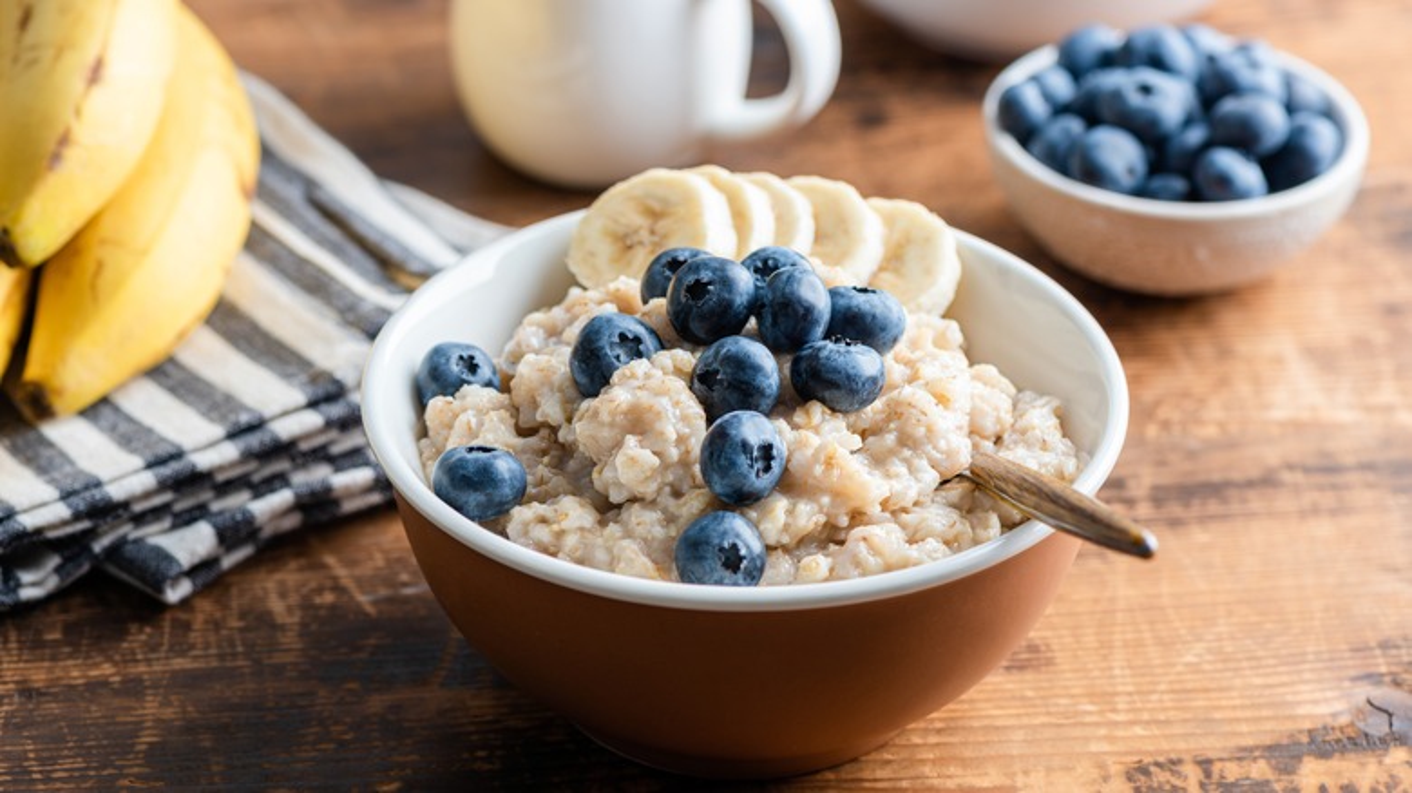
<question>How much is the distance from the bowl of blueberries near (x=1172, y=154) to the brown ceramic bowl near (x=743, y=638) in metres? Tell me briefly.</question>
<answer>~0.261 m</answer>
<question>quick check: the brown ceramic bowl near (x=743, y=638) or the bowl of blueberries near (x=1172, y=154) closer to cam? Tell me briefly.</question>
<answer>The brown ceramic bowl, by the look of it.</answer>
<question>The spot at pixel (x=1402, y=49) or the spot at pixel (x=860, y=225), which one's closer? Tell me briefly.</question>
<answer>the spot at pixel (x=860, y=225)</answer>
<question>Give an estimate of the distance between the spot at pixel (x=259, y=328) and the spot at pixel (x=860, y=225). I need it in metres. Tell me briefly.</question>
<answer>~0.166 m</answer>
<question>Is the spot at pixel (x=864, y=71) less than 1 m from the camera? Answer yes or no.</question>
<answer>Yes</answer>
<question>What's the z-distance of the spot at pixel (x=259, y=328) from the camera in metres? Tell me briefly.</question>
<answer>0.596 m.</answer>
